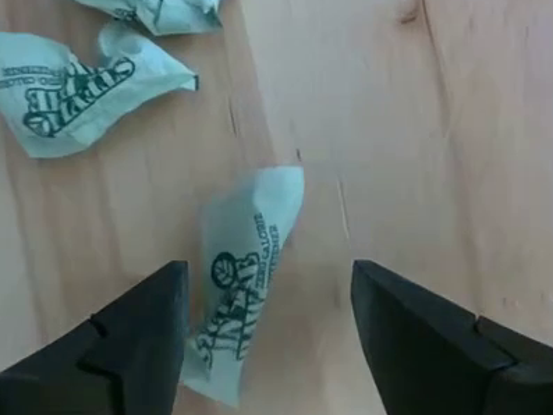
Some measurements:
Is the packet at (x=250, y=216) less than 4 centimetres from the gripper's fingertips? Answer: Yes.
